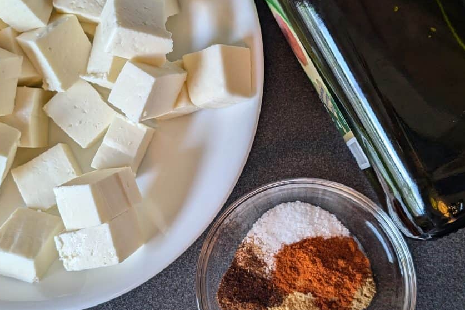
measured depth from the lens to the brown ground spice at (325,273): 10.8 inches
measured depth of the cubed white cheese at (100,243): 10.3 inches
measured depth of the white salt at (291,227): 11.1 inches
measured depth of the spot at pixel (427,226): 9.3 inches
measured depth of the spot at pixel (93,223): 10.2 inches
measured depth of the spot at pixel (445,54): 9.3 inches
